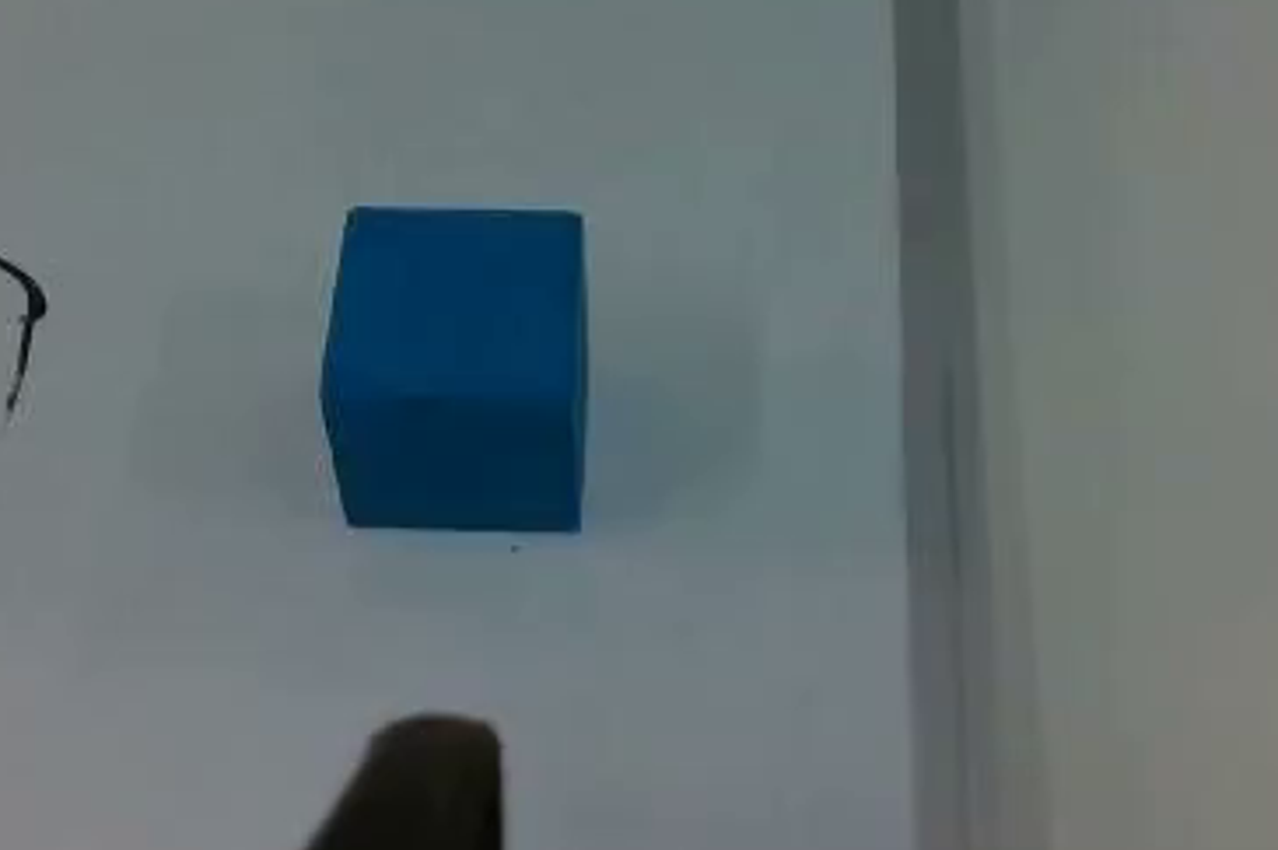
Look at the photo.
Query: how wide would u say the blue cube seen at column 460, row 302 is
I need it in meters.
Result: 0.052 m
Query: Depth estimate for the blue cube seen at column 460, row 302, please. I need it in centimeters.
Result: 43.0 cm
